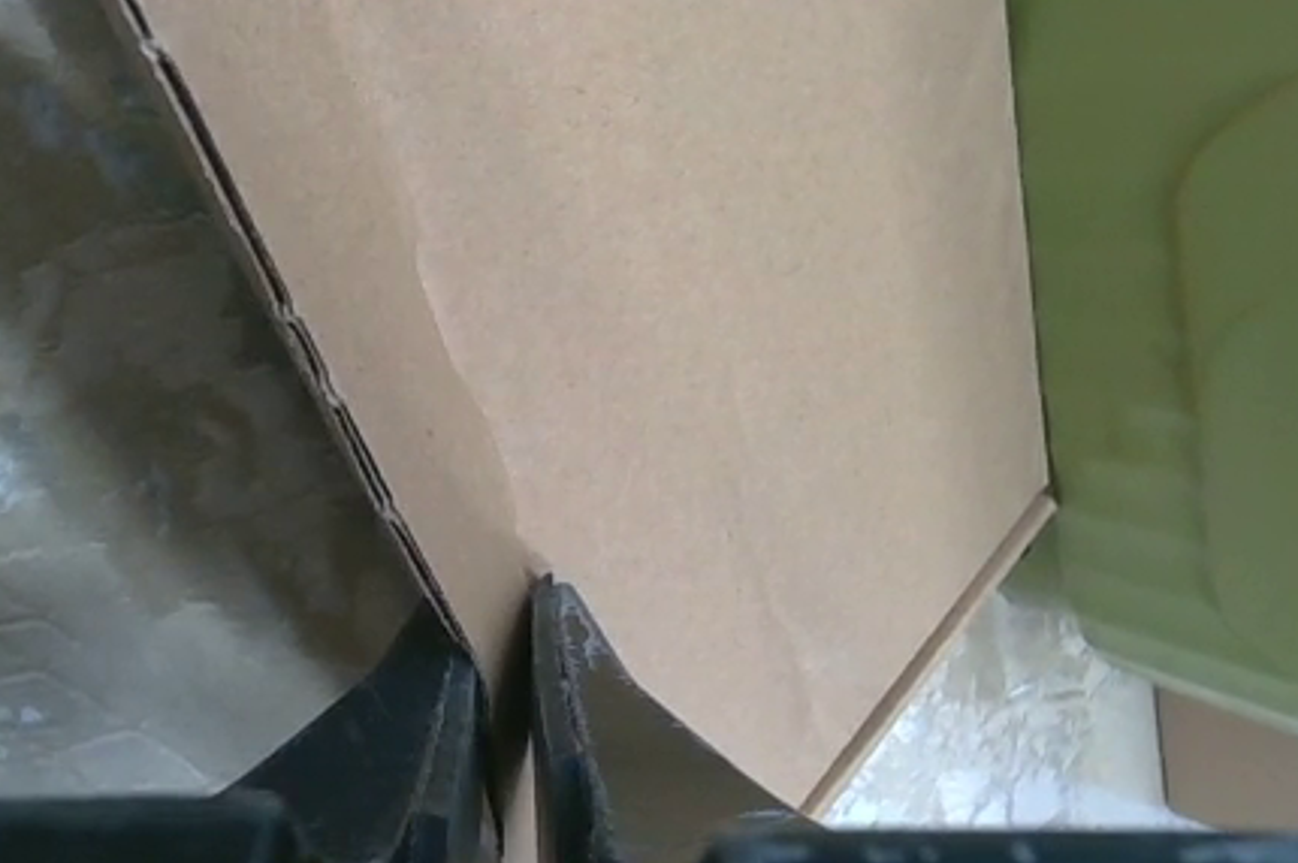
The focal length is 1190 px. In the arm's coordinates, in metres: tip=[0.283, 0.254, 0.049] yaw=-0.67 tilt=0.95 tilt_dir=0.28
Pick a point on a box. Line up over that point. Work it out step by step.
Box: at (575, 49)
Going straight down, the gripper lands at: (342, 550)
Offset right in the image ≈ 0.009 m
Offset up in the image ≈ 0.068 m
Image right, in the arm's axes = (cos(yaw), sin(yaw)) = (cos(-0.67), sin(-0.67)) = (0.784, -0.621)
Image up, in the arm's axes = (-sin(yaw), cos(yaw)) = (0.621, 0.784)
Move = offset right * image right + offset up * image up = 0.009 * (0.784, -0.621) + 0.068 * (0.621, 0.784) = (0.049, 0.048) m
Goal = tip + move = (0.283, 0.254) + (0.049, 0.048) = (0.332, 0.302) m
Length of the move = sqrt(0.049^2 + 0.048^2) = 0.069 m
Lined up before moving (within 0.02 m)? 0.069 >= 0.02, so no
